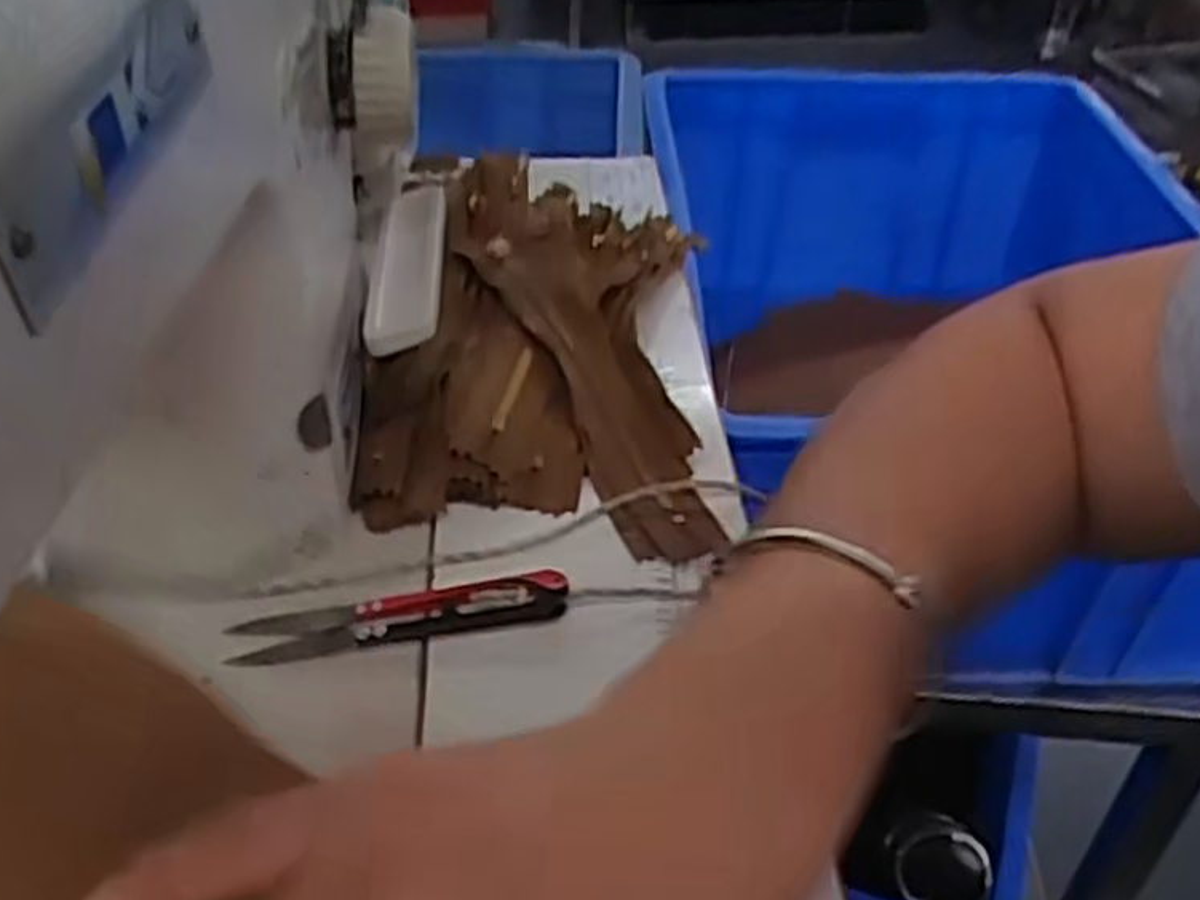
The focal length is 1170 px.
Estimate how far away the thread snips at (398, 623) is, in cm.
37.2
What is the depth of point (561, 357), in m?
0.465
